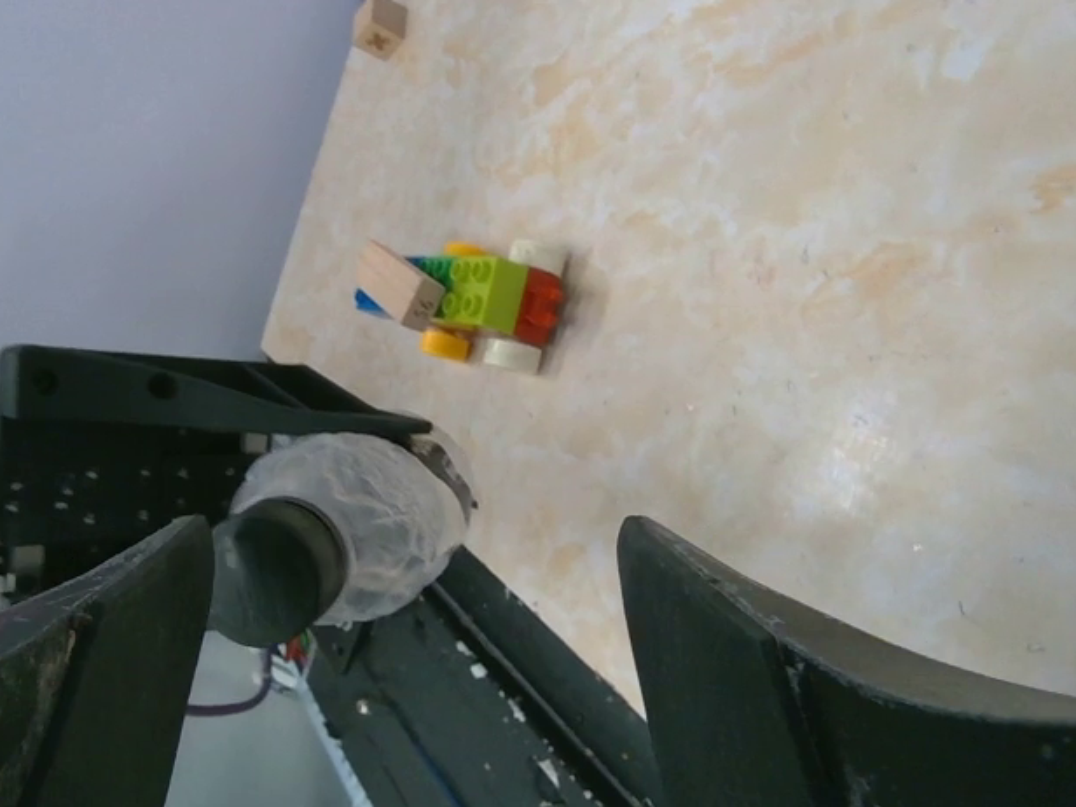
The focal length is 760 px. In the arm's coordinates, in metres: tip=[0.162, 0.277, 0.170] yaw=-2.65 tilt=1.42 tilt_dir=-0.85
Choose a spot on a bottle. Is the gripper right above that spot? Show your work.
Bottle: pixel (341, 533)
Where the gripper would land: (841, 612)
Gap right in the picture ~ -0.028 m
Gap up in the picture ~ 0.006 m
Picture right, in the arm's axes = (cos(yaw), sin(yaw)) = (cos(-2.65), sin(-2.65)) = (-0.882, -0.472)
Picture up, in the arm's axes = (-sin(yaw), cos(yaw)) = (0.472, -0.882)
Move = gap right * picture right + gap up * picture up = -0.028 * (-0.882, -0.472) + 0.006 * (0.472, -0.882) = (0.028, 0.008) m
New position = tip + move = (0.162, 0.277) + (0.028, 0.008) = (0.190, 0.285) m
Distance to move = sqrt(0.028**2 + 0.008**2) = 0.029 m
Lined up (within 0.02 m)? 0.029 >= 0.02, so no
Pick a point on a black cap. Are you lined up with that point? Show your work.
Black cap: pixel (280, 551)
Where the gripper would land: (841, 612)
Gap right in the picture ~ -0.026 m
Gap up in the picture ~ -0.001 m
Picture right, in the arm's axes = (cos(yaw), sin(yaw)) = (cos(-2.65), sin(-2.65)) = (-0.882, -0.472)
Picture up, in the arm's axes = (-sin(yaw), cos(yaw)) = (0.472, -0.882)
Move = gap right * picture right + gap up * picture up = -0.026 * (-0.882, -0.472) + (-0.001) * (0.472, -0.882) = (0.022, 0.013) m
New position = tip + move = (0.162, 0.277) + (0.022, 0.013) = (0.184, 0.290) m
Distance to move = sqrt(0.022**2 + 0.013**2) = 0.026 m
Lined up (within 0.02 m)? 0.026 >= 0.02, so no
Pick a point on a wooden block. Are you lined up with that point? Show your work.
Wooden block: pixel (397, 287)
Where the gripper would land: (841, 612)
Gap right in the picture ~ -0.141 m
Gap up in the picture ~ 0.169 m
Picture right, in the arm's axes = (cos(yaw), sin(yaw)) = (cos(-2.65), sin(-2.65)) = (-0.882, -0.472)
Picture up, in the arm's axes = (-sin(yaw), cos(yaw)) = (0.472, -0.882)
Move = gap right * picture right + gap up * picture up = -0.141 * (-0.882, -0.472) + 0.169 * (0.472, -0.882) = (0.204, -0.083) m
New position = tip + move = (0.162, 0.277) + (0.204, -0.083) = (0.366, 0.194) m
Distance to move = sqrt(0.204**2 + (-0.083)**2) = 0.220 m
Lined up (within 0.02 m)? 0.220 >= 0.02, so no
